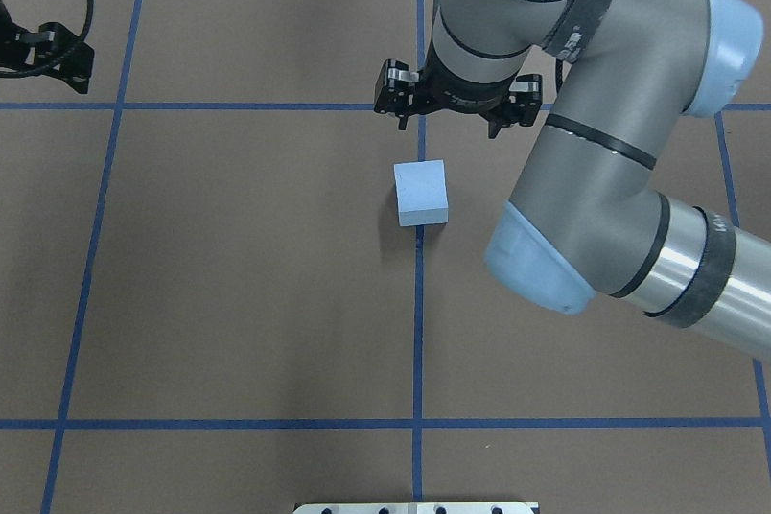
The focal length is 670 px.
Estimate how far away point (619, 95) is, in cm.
39.6
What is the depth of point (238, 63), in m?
0.923
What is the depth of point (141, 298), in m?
0.803
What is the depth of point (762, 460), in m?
0.749
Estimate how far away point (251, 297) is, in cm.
80.9
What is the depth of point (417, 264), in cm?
82.4
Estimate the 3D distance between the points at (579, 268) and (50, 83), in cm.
80.5
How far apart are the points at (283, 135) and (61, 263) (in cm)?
30.9
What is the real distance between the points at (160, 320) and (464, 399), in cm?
37.0
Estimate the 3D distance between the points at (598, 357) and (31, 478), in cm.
64.7
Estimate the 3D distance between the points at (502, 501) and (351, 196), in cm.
39.5
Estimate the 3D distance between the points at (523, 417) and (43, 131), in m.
0.713
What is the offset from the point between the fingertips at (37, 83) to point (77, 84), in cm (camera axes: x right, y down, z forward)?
5.0, 0.4, -2.1
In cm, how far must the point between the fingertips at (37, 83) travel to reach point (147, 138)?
22.6
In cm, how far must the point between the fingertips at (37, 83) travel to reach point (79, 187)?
22.9
